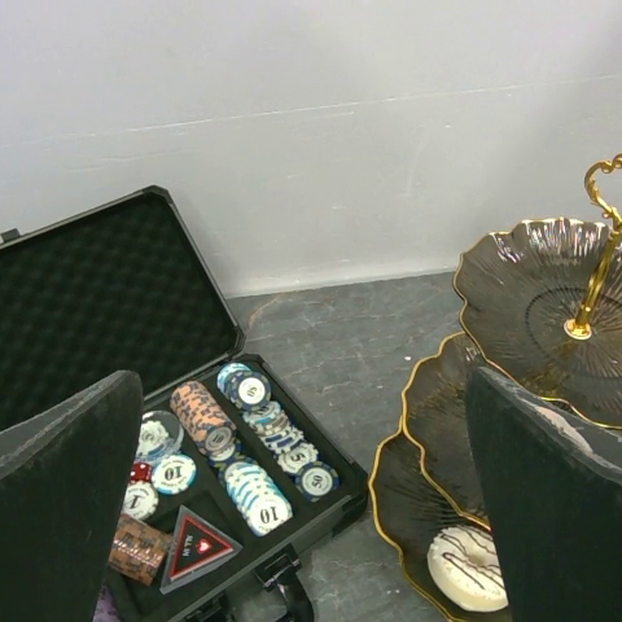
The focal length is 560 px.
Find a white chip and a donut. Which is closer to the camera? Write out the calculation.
White chip: pixel (175, 472), depth ≈ 50.2 cm
Donut: pixel (465, 570), depth ≈ 42.0 cm
Comparison: 42.0 < 50.2
Closer to the camera: donut
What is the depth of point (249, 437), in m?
0.531
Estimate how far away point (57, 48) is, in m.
0.578
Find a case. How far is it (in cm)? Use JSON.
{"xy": [87, 301], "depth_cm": 59.0}
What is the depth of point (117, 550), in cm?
42.7
